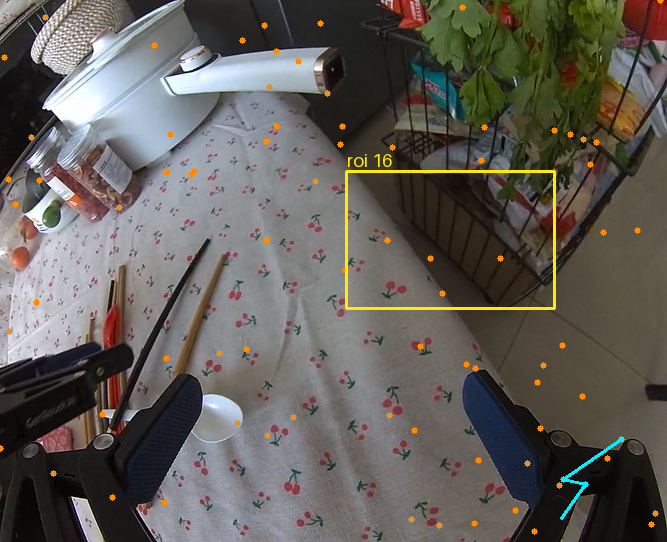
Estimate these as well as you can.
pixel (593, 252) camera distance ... 503 mm
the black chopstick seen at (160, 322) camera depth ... 232 mm
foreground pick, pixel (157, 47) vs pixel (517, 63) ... Pixel (517, 63)
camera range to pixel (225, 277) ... 248 mm
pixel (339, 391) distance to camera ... 190 mm
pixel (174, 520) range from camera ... 161 mm
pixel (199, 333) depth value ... 230 mm
